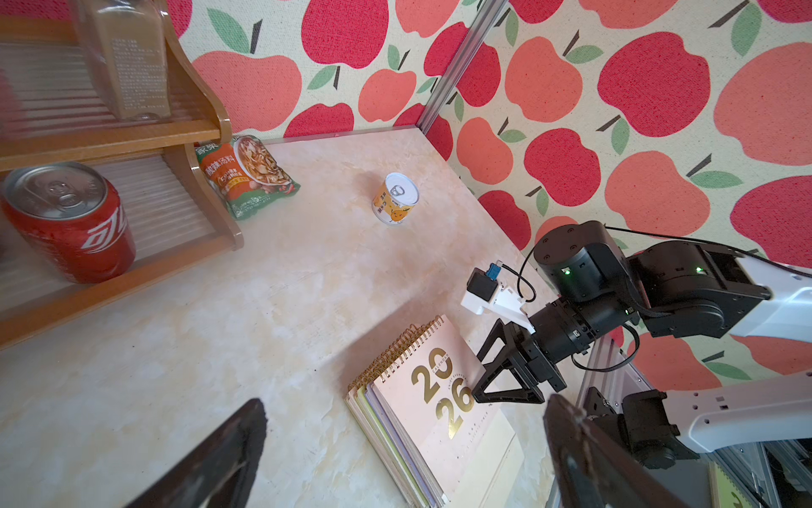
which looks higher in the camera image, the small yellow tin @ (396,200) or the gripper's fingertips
The small yellow tin @ (396,200).
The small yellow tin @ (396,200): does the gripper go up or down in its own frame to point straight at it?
Down.
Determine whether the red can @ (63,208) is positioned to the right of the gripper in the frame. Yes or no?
No.
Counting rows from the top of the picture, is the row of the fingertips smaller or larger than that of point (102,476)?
Smaller.
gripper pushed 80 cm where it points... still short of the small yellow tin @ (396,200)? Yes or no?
No.
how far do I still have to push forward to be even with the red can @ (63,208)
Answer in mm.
147 mm.
